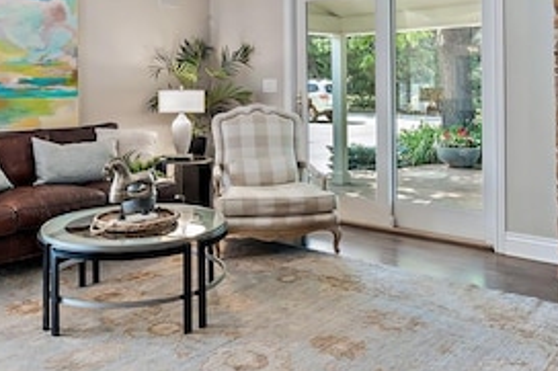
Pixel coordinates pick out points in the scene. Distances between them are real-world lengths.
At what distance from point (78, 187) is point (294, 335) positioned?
2.12 metres

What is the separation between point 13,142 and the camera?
14.7 feet

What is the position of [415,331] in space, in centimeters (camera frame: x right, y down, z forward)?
(66, 68, 305)

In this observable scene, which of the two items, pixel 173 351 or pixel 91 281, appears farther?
pixel 91 281

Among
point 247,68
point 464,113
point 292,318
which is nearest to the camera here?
point 292,318

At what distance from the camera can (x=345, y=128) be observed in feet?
17.7

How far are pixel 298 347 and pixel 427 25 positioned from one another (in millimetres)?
2963

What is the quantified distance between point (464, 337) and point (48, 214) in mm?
2603

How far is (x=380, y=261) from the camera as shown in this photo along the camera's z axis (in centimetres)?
425

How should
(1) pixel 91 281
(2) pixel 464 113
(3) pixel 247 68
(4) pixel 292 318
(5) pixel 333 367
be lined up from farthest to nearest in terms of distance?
(3) pixel 247 68, (2) pixel 464 113, (1) pixel 91 281, (4) pixel 292 318, (5) pixel 333 367

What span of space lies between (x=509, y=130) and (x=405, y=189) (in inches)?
42.8

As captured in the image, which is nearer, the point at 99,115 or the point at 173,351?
the point at 173,351

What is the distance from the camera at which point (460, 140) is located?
469 cm

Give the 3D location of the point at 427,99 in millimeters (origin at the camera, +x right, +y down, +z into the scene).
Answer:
(1217, -719, 4832)

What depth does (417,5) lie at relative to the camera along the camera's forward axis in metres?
4.74

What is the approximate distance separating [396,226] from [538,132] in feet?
4.75

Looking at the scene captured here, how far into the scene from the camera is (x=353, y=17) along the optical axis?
5.14m

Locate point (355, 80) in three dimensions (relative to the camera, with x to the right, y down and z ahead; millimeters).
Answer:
(687, -945, 5229)

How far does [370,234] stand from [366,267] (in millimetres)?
996

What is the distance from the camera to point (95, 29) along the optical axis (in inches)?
208

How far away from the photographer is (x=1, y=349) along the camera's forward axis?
287 cm

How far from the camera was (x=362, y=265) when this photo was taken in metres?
4.12

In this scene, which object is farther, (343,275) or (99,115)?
(99,115)
